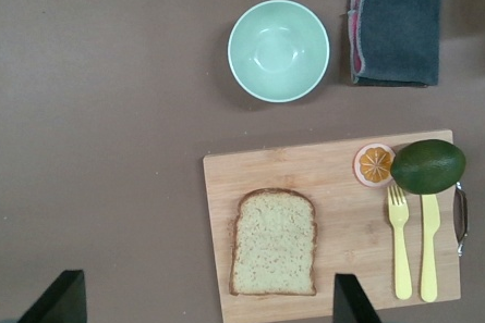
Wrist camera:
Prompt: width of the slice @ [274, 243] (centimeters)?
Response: 10.7 cm

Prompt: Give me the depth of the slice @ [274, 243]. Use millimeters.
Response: 560 mm

